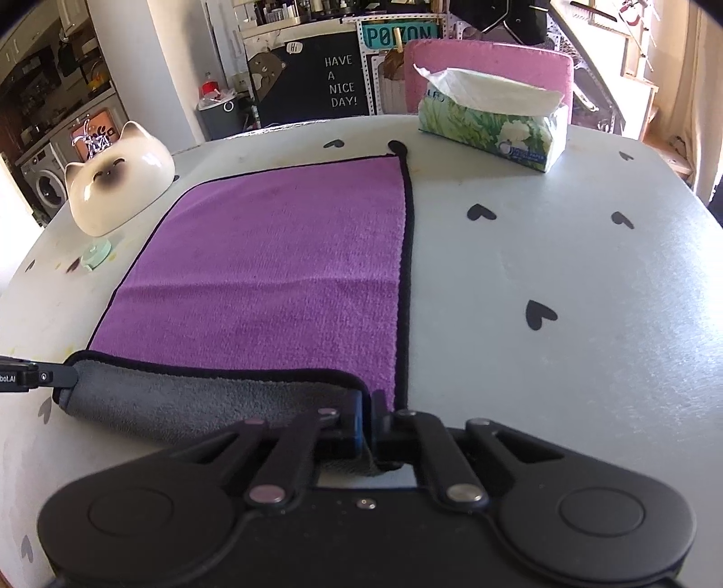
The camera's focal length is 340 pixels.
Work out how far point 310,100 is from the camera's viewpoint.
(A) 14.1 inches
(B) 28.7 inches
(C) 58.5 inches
C

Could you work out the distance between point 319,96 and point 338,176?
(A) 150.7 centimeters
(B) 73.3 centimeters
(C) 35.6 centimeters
A

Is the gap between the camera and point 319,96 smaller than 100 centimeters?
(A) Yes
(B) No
B

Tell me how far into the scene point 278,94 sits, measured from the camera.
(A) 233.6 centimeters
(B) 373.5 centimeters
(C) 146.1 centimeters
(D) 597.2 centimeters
C

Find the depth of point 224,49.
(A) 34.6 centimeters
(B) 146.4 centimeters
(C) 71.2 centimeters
B

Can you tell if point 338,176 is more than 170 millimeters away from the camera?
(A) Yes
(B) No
A

